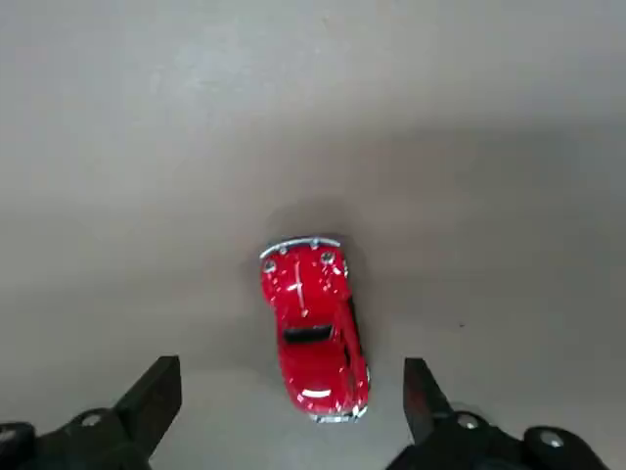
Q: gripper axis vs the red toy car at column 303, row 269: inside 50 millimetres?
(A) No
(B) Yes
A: B
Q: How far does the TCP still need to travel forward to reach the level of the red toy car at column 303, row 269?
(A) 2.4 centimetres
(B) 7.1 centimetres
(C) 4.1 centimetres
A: C
